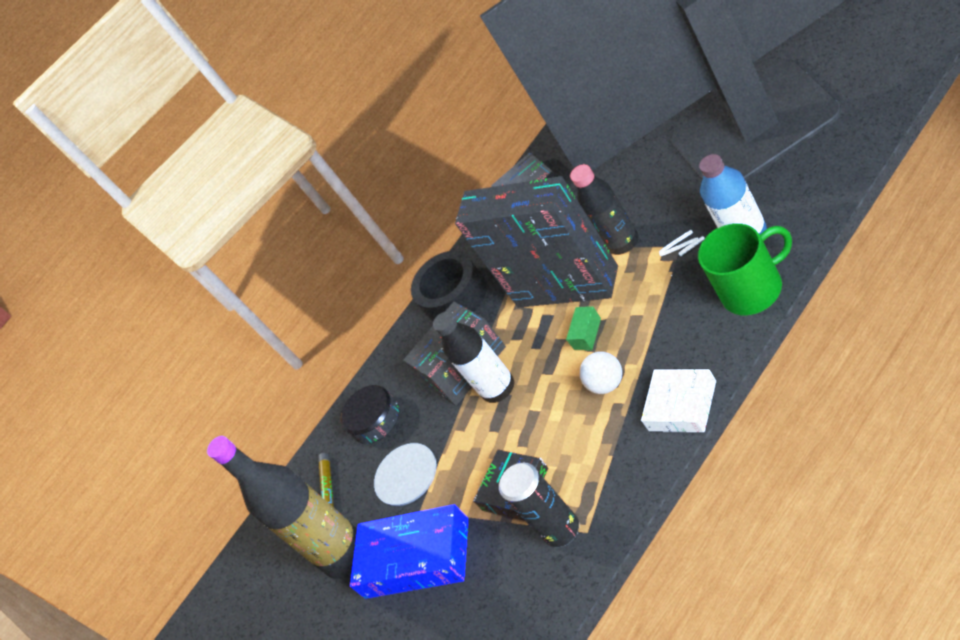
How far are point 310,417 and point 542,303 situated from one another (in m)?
1.444

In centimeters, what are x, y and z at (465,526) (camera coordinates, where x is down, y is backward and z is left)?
(27.6, -175.4, 1.9)

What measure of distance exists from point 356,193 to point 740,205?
2.067m

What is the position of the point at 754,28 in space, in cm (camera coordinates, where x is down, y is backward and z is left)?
(-40.6, -182.5, -38.2)

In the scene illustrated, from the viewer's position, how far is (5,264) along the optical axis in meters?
4.342

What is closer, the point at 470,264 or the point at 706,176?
the point at 706,176

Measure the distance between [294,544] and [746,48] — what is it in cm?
91.3

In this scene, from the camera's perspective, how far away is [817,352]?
2.677 m

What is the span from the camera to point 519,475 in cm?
159.7

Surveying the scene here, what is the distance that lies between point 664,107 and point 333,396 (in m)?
1.610

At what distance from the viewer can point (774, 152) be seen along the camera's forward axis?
6.179 feet

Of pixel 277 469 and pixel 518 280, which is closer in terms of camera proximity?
pixel 277 469

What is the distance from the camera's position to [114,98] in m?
3.199

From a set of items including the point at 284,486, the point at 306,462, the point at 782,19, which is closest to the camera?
the point at 284,486

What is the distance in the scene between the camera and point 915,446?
2.456 meters

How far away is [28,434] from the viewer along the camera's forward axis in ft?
12.286

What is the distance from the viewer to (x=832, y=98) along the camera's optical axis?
1892 millimetres
